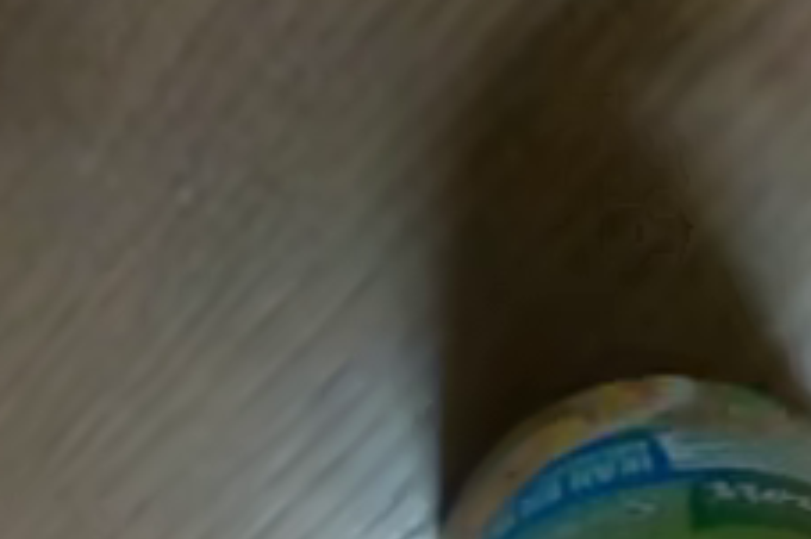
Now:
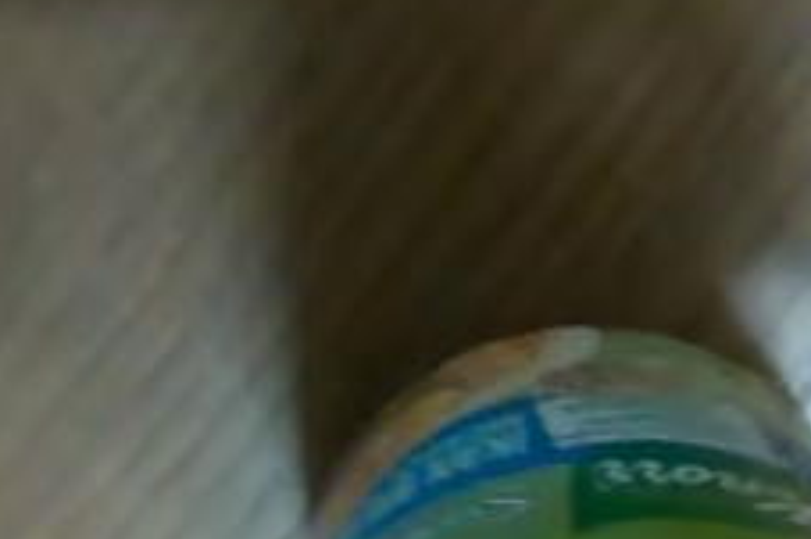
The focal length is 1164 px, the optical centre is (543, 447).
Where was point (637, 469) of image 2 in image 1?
[738, 489]
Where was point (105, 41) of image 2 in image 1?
[324, 124]
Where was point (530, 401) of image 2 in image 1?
[650, 432]
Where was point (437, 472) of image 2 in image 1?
[579, 481]
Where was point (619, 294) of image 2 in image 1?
[708, 351]
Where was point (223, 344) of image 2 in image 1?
[385, 367]
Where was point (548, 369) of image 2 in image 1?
[659, 409]
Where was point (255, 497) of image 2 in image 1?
[395, 493]
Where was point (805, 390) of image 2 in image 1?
out of view
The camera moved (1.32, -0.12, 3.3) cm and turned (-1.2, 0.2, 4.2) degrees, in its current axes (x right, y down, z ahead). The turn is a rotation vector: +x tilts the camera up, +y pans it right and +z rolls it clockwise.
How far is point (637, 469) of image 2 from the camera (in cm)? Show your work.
Match in image 1: (738, 489)
Lens distortion: small
With the camera's turn undone = (738, 489) rotated by (1.2, -0.2, -4.2) degrees = (735, 450)
Shift in x = 735 - 637 = 98 px
Pixels from centre = 735 - 543 = 192 px
Depth = (focal length * move right - pixels from centre * move ahead) / shift = (1164 * 1.32 - 192 * 3.3) / 98 = (1536.48 - 633.6) / 98 = 902.88 / 98 = 9.2 cm
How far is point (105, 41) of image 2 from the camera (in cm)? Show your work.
Match in image 1: (324, 124)
Lens distortion: small
With the camera's turn undone = (324, 124) rotated by (1.2, -0.2, -4.2) degrees = (294, 115)
Shift in x = 294 - 105 = 189 px
Pixels from centre = 294 - 543 = -249 px
Depth = (focal length * move right - pixels from centre * move ahead) / shift = (1164 * 1.32 - (-249) * 3.3) / 189 = (1536.48 - (-821.7)) / 189 = 2358.18 / 189 = 12.5 cm
